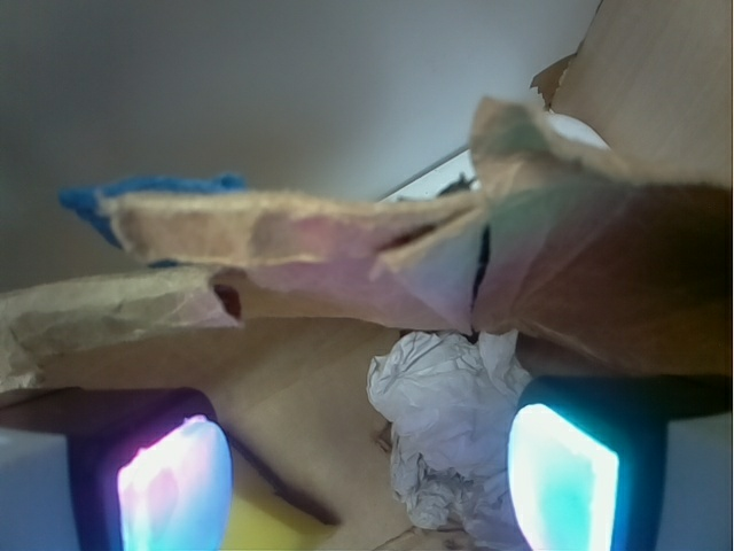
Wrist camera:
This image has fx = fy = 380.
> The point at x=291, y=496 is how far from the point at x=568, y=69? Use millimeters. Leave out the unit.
193
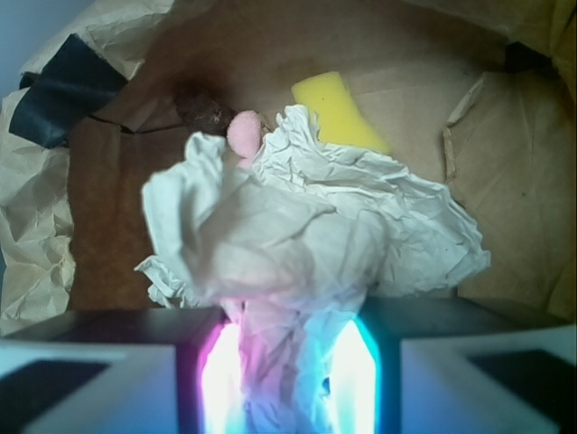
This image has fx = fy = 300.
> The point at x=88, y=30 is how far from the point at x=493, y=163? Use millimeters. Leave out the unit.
197
